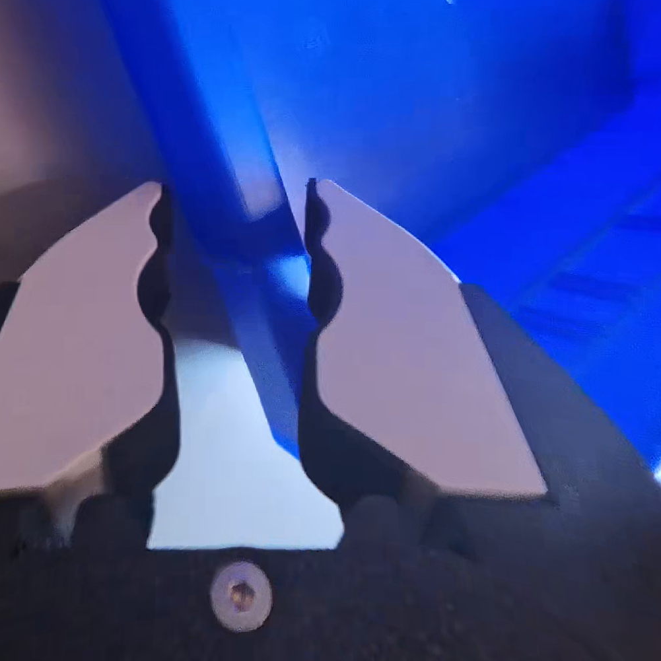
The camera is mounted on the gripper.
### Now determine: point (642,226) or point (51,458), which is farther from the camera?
Point (642,226).

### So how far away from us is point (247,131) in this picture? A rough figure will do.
Approx. 11 centimetres.

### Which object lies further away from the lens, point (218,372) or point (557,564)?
Point (218,372).

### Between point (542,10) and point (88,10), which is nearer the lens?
Point (88,10).

